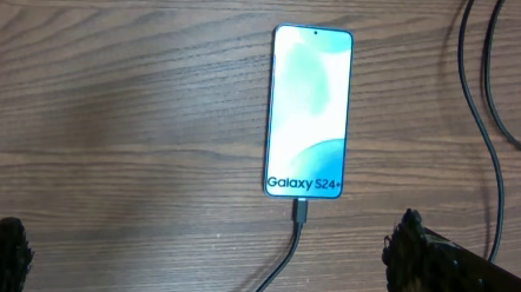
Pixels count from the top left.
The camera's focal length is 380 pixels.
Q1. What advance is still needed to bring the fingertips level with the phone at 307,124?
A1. 9 inches.

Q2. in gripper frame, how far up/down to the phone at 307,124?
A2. 4 inches down.

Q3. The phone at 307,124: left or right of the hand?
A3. Right.

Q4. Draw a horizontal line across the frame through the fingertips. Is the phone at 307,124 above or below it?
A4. Above.

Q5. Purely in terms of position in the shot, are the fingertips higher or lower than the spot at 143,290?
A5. Higher.

